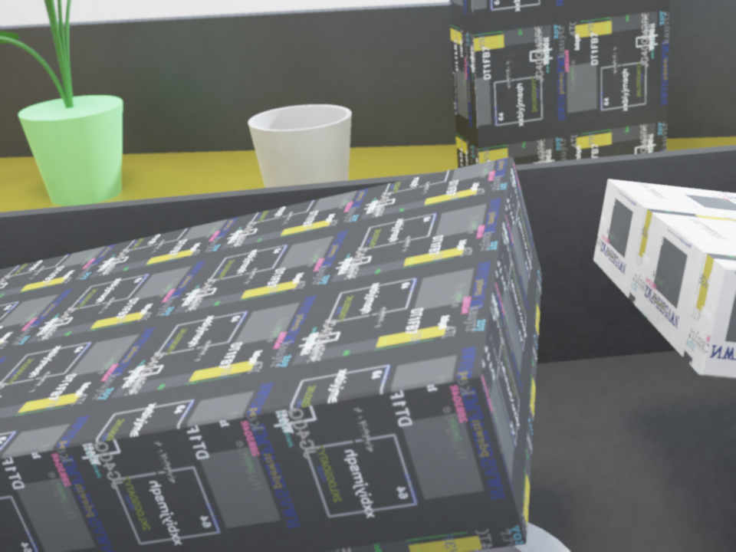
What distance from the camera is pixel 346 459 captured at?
31.9cm

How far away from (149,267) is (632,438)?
256 mm

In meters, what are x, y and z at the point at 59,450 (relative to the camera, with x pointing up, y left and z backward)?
(-0.052, 0.092, -0.334)

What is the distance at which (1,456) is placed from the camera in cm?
33.9

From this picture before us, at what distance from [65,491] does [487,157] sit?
60.8 cm

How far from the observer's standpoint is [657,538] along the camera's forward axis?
485 millimetres

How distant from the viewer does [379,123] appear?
1.116 m

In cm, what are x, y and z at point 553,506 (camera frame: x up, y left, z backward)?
(-10.5, -8.5, -51.3)

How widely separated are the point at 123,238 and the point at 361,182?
0.434 ft

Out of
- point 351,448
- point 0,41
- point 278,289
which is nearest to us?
point 351,448

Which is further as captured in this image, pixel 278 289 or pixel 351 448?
pixel 278 289

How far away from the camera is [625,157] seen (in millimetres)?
610

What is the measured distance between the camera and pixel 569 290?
632 millimetres

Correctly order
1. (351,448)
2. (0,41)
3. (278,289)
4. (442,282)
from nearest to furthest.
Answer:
1. (351,448)
2. (442,282)
3. (278,289)
4. (0,41)

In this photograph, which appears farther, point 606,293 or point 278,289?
point 606,293

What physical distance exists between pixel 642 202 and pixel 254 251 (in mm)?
172

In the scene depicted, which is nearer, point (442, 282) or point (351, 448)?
point (351, 448)

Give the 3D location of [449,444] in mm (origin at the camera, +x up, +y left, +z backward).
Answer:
(-47, -23, -311)

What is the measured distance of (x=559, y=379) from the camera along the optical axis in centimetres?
62.8

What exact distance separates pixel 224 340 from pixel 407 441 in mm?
88

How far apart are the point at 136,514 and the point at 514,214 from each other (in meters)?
0.189

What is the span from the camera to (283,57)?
1.109 meters

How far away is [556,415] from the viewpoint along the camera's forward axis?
1.938 ft
